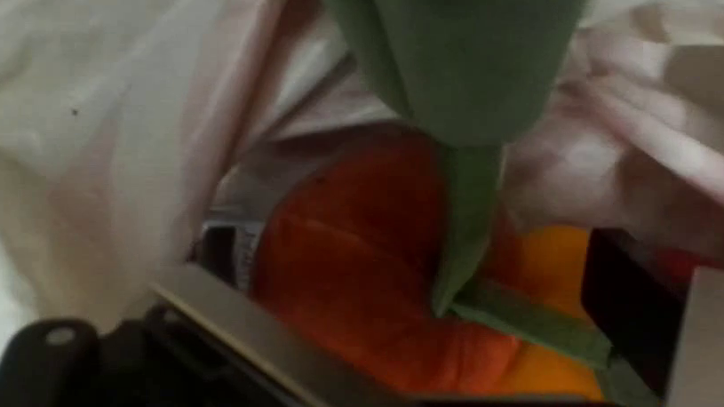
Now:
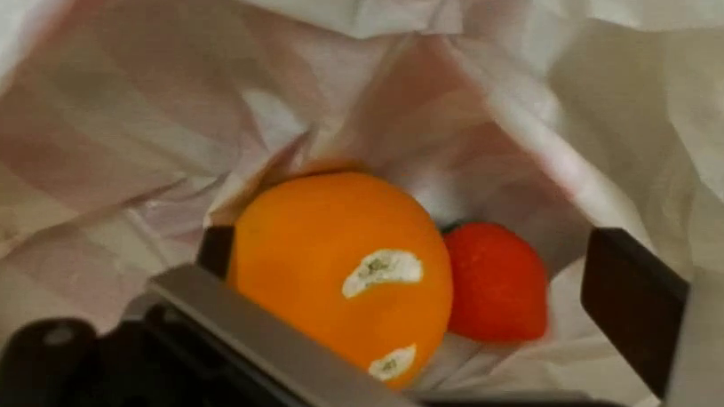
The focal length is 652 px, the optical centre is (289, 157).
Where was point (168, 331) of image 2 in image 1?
on the gripper
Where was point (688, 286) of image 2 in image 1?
on the gripper
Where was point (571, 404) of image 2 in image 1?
on the gripper
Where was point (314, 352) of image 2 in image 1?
on the gripper
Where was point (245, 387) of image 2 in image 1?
on the gripper
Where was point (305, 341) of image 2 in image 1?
on the gripper
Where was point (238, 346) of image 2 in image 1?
on the gripper
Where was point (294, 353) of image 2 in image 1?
on the gripper
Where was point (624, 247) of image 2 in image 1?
on the gripper
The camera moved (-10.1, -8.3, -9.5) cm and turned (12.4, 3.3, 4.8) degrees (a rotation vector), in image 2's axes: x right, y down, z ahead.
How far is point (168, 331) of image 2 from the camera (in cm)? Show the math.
Same point in image 1: it moves with the camera, so can't triangulate
Estimated depth ≈ 10.8 cm
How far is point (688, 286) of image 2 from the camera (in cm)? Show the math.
Same point in image 1: it moves with the camera, so can't triangulate
Estimated depth ≈ 12.9 cm
